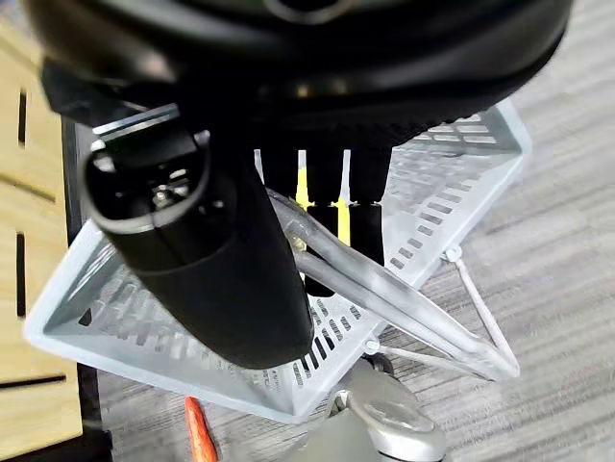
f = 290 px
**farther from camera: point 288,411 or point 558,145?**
Point 558,145.

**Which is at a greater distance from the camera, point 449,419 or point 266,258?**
Point 449,419.

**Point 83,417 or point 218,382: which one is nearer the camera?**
Point 218,382.

